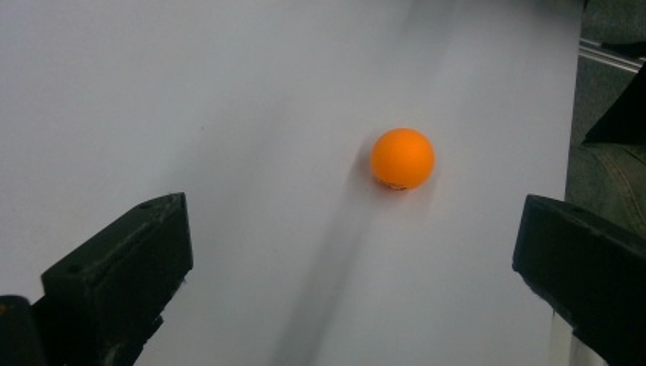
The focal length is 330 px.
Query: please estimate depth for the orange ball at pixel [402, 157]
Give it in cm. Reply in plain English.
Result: The distance between the lens and the orange ball at pixel [402, 157] is 19.8 cm.
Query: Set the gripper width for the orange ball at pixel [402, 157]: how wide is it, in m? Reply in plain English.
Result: A grasp on the orange ball at pixel [402, 157] requires a jaw opening of about 0.038 m.
